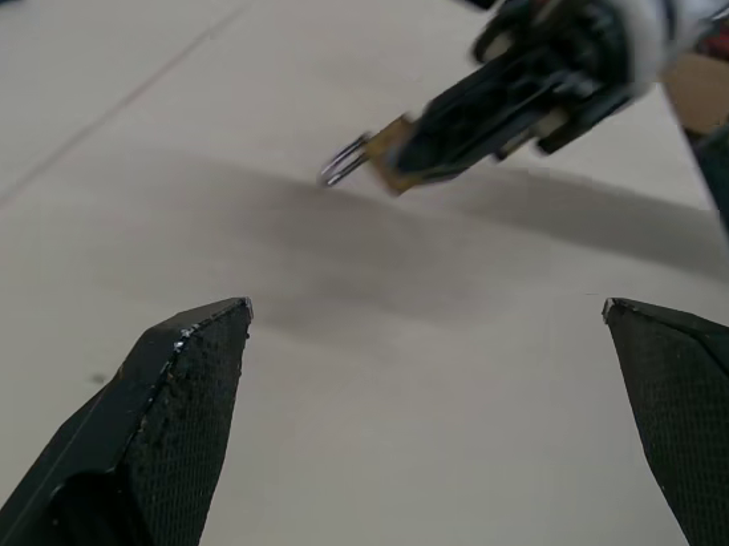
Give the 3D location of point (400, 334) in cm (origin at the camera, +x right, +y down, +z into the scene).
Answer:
(1.5, 2.4, 21.0)

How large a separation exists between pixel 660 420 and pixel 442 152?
13.2cm

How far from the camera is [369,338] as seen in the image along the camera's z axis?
0.205m

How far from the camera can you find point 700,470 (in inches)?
2.74

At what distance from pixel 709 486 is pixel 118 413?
0.250 feet

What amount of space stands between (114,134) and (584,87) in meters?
0.242

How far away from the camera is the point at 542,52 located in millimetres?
185

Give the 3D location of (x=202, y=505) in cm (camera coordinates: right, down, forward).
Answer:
(-2.3, 3.4, 7.5)

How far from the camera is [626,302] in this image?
95mm

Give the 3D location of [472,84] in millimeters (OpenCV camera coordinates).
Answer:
(39, -69, 190)

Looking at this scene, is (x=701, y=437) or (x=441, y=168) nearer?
(x=701, y=437)

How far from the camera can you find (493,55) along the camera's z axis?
0.200 metres

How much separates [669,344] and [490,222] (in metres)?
0.200

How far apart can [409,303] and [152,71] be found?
25.2cm

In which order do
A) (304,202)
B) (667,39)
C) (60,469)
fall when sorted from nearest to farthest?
(60,469) → (667,39) → (304,202)

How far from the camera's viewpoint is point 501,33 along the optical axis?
197mm

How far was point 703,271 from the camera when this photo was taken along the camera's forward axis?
0.282m

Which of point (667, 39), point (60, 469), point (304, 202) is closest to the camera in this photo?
point (60, 469)

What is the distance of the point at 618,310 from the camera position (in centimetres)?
9.8

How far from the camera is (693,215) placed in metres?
0.320

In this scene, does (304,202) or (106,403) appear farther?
(304,202)

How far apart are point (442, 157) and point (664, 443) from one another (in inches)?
5.29

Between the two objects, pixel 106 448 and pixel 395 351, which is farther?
pixel 395 351
